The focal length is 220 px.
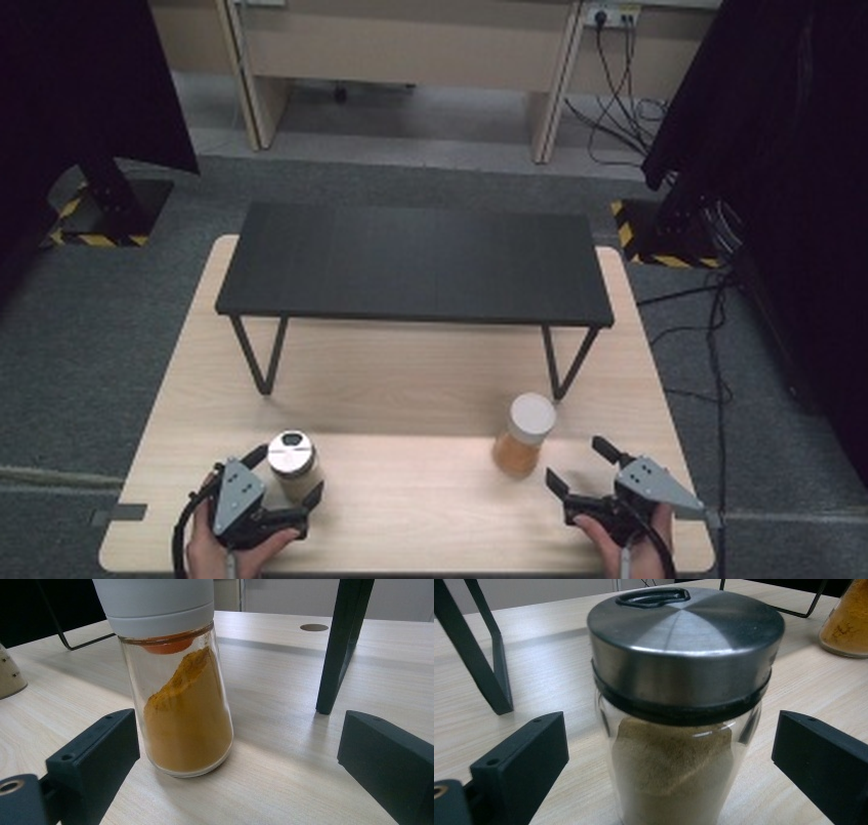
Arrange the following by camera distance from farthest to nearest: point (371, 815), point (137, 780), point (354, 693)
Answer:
point (354, 693)
point (137, 780)
point (371, 815)

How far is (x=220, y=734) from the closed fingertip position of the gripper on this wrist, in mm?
41

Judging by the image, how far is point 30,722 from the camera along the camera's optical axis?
22.9 cm

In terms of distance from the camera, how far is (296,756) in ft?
0.537

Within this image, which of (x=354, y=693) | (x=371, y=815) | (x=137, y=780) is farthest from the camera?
(x=354, y=693)

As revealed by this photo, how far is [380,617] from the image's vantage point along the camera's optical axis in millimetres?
1276

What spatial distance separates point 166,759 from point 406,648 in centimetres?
34.3

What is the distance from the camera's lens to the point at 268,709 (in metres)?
0.212

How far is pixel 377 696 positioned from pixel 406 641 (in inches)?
6.75

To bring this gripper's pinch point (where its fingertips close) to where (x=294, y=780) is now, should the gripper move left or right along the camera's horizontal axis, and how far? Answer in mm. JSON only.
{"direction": "right", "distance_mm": 43}

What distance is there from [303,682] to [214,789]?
15.7 centimetres

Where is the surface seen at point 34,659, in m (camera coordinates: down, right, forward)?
(-0.075, -0.323, 0.391)

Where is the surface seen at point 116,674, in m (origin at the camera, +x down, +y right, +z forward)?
(-0.039, -0.140, 0.308)

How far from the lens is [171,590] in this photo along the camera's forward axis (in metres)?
0.101

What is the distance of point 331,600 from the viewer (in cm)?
136.2

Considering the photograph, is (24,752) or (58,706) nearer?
(24,752)

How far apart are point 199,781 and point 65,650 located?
409 millimetres

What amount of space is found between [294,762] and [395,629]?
0.347 meters

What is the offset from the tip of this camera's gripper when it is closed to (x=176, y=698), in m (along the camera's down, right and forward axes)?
(-0.008, -0.031, 0.010)

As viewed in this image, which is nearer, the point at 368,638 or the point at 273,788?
the point at 273,788

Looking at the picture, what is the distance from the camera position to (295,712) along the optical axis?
205 millimetres

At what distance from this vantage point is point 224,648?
1.116 feet

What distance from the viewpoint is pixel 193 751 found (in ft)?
0.468

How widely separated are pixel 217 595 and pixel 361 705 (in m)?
1.831

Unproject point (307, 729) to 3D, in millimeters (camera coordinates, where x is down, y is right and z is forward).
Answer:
(23, 76, 186)

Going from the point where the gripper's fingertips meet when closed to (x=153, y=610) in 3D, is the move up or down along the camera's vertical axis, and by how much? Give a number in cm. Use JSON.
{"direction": "up", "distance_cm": 4.9}
